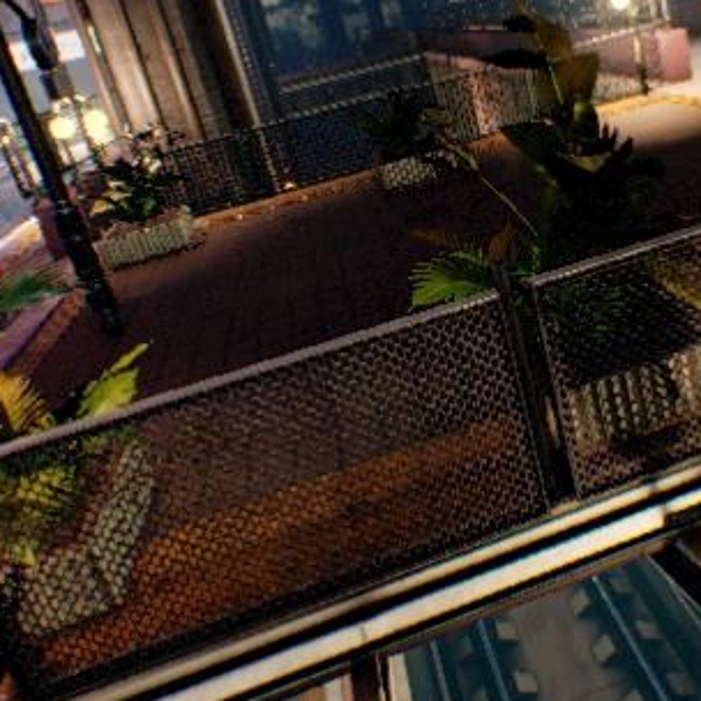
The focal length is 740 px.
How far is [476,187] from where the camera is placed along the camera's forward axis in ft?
31.1

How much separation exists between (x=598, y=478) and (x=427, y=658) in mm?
10073

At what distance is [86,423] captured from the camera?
3239 millimetres

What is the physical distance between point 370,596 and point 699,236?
234 centimetres

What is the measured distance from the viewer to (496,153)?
35.9 feet

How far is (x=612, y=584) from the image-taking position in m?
12.7

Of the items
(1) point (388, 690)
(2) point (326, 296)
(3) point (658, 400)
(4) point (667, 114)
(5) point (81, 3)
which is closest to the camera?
(3) point (658, 400)

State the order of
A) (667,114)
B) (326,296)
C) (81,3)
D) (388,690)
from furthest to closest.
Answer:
1. (81,3)
2. (667,114)
3. (326,296)
4. (388,690)

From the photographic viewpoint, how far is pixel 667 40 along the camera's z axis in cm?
1180

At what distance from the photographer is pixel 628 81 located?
13.2 meters

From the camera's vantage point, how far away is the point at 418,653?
41.6 feet

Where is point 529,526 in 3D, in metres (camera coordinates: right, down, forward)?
(0.94, 0.86, 3.86)

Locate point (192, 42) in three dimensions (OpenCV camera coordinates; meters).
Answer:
(-2.53, -5.09, 12.01)

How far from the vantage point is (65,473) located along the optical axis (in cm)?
370

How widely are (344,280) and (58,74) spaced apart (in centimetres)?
379

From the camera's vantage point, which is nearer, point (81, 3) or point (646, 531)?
point (646, 531)

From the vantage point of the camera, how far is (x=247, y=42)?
3209cm

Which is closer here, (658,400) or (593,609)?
(658,400)

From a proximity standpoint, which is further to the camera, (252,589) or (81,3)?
(81,3)

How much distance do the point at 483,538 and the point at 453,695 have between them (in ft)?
32.6

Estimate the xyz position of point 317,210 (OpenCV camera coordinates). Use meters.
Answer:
(-0.41, -2.06, 10.68)

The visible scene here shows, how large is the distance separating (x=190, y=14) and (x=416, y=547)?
10.9 metres

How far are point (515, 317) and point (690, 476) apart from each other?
1.37 m
